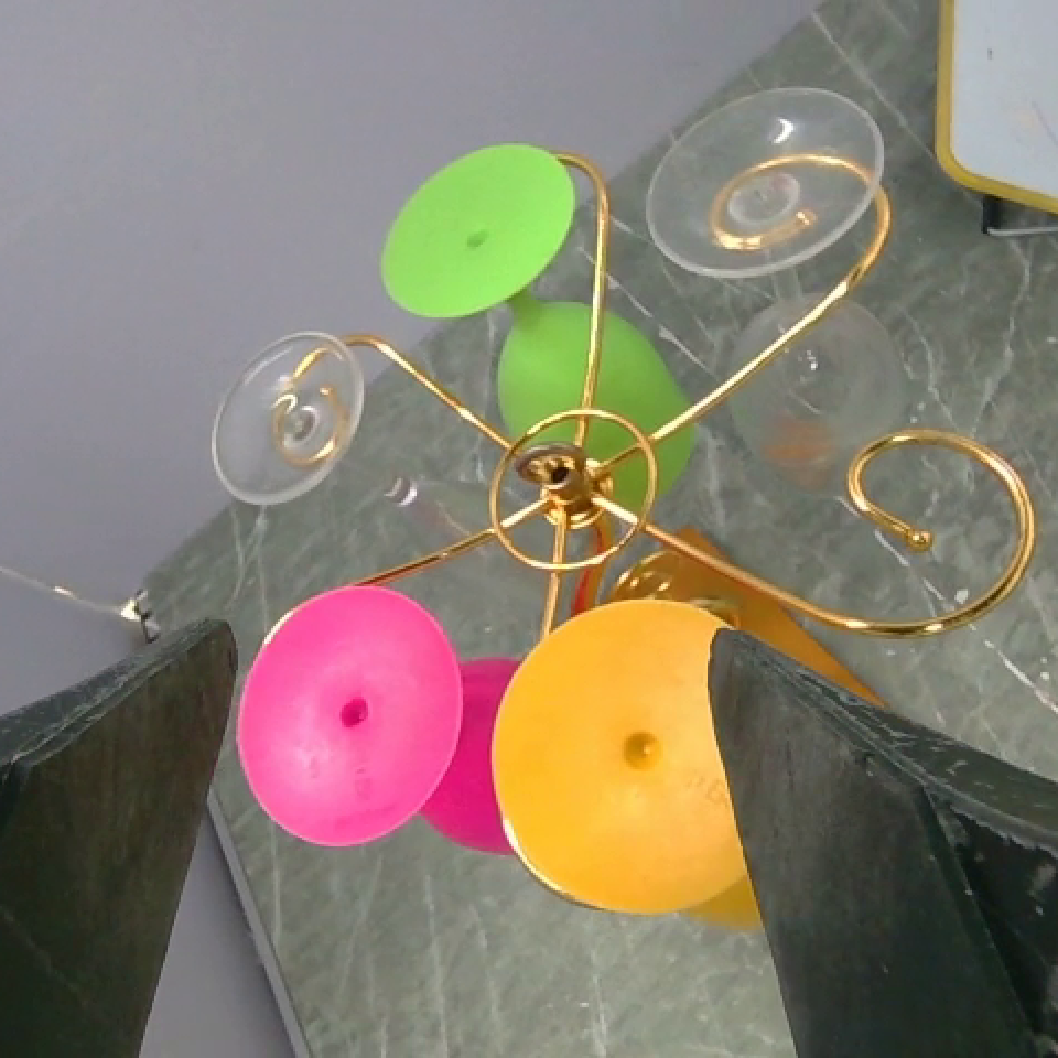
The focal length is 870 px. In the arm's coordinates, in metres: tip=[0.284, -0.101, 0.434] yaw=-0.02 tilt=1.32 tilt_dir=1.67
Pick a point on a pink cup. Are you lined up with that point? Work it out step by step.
Pink cup: at (353, 693)
Spot straight below the gripper: (617, 731)
Offset right in the image ≈ -0.081 m
Offset up in the image ≈ 0.018 m
Image right, in the arm's axes = (cos(yaw), sin(yaw)) = (cos(-0.02), sin(-0.02)) = (1.000, -0.020)
Image up, in the arm's axes = (-sin(yaw), cos(yaw)) = (0.020, 1.000)
Move = offset right · image right + offset up · image up = -0.081 · (1.000, -0.020) + 0.018 · (0.020, 1.000) = (-0.081, 0.020) m
New position = tip + move = (0.284, -0.101) + (-0.081, 0.020) = (0.203, -0.081) m
Length of the move = √((-0.081)² + 0.020²) = 0.083 m
Lined up (within 0.02 m)? 0.083 ≥ 0.02, so no
